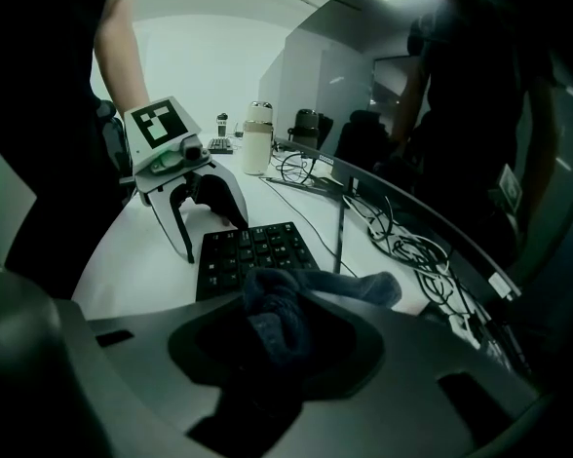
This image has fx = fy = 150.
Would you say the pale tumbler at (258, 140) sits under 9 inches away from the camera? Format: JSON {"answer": false}
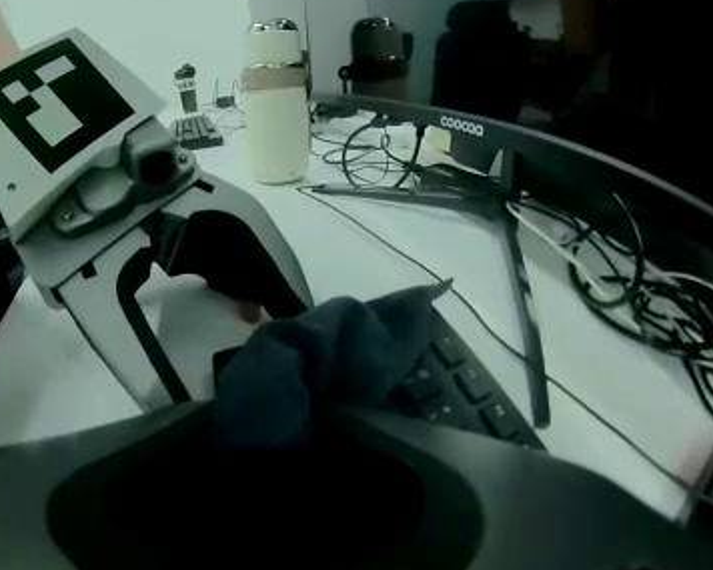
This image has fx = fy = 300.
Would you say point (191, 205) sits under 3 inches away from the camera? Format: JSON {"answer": false}
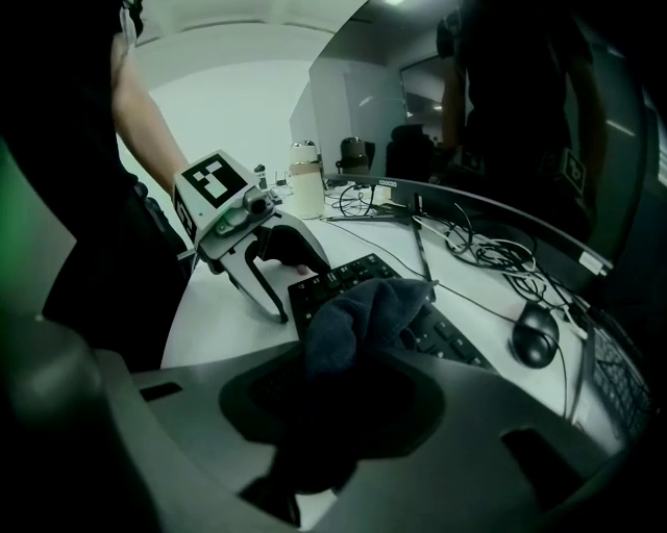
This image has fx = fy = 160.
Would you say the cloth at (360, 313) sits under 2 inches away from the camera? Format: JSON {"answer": false}
